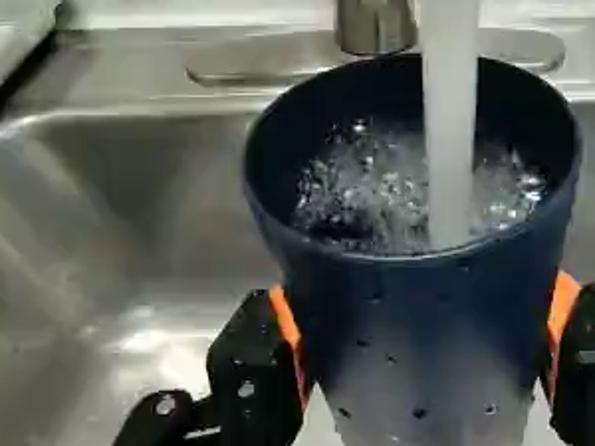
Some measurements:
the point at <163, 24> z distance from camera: 0.402 metres
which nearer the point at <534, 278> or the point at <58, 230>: the point at <534, 278>
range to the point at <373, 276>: 0.078 metres
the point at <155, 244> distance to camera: 0.403 metres
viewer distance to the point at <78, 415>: 0.399 metres
